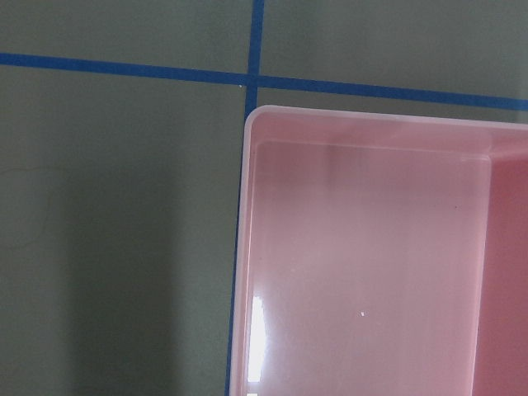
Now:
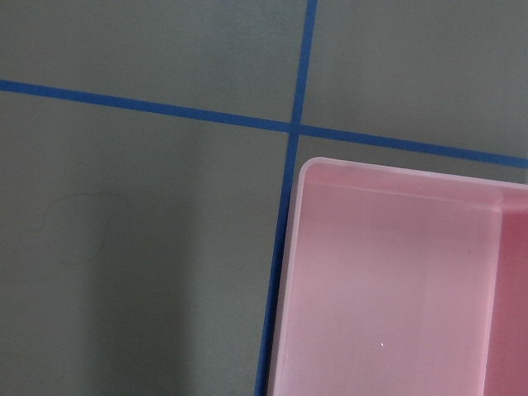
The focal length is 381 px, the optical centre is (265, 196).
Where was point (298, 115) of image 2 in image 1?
[255, 65]
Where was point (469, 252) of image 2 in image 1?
[455, 208]
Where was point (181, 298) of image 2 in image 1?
[139, 277]
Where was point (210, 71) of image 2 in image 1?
[150, 19]
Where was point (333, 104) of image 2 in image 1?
[295, 49]
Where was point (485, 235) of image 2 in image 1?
[473, 188]
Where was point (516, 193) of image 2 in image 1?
[503, 135]
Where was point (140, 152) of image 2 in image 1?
[78, 118]
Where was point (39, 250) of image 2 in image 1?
out of view
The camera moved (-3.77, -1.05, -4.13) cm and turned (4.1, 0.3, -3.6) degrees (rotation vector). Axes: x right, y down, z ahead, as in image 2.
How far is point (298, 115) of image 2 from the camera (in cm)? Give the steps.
Same point in image 1: (255, 65)
Lens distortion: small
Corrected for the turn = (255, 65) rotated by (-4.1, -0.3, 3.6) degrees = (260, 94)
Shift in x = 260 - 298 = -38 px
Pixels from centre = 260 - 265 = -5 px
Depth = (focal length * move right - pixels from centre * move ahead) / shift = (381 * (-3.77) - (-5) * (-4.13)) / (-38) = (-1436.37 - 20.65) / (-38) = -1457.02 / (-38) = 38.3 cm
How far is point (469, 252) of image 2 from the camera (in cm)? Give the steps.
Same point in image 1: (455, 208)
Lens distortion: small
Corrected for the turn = (455, 208) rotated by (-4.1, -0.3, 3.6) degrees = (452, 247)
Shift in x = 452 - 469 = -17 px
Pixels from centre = 452 - 265 = 187 px
Depth = (focal length * move right - pixels from centre * move ahead) / shift = (381 * (-3.77) - 187 * (-4.13)) / (-17) = (-1436.37 - (-772.31)) / (-17) = -664.06 / (-17) = 39.1 cm
